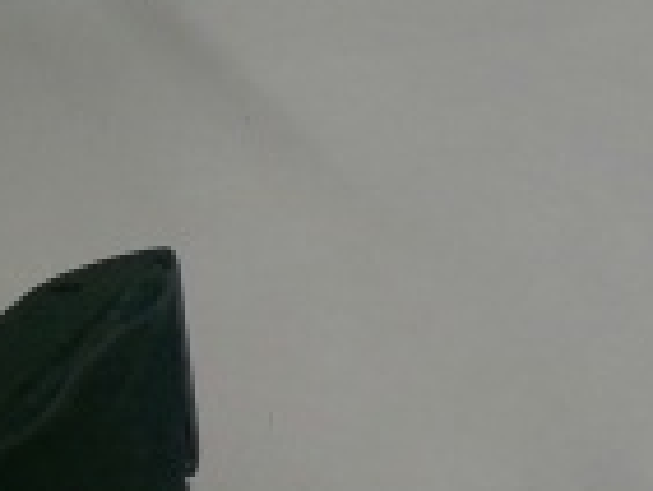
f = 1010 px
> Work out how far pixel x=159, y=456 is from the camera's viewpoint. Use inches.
3.3
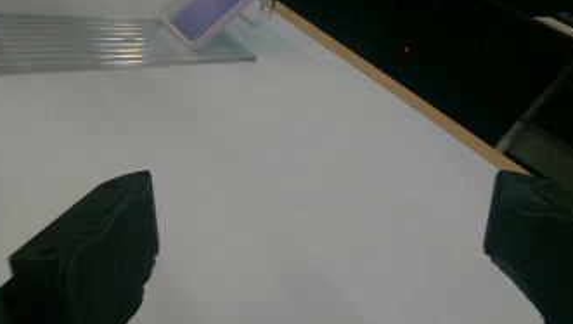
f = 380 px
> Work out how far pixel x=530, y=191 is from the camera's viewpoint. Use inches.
3.1
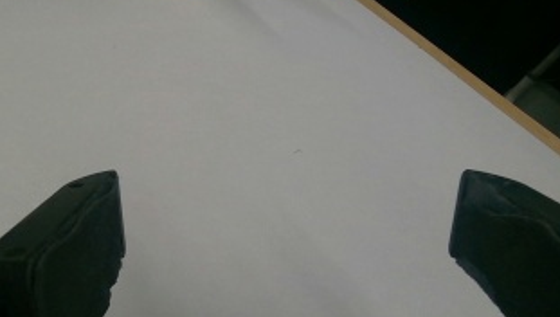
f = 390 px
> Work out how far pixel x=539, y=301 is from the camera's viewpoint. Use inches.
2.9
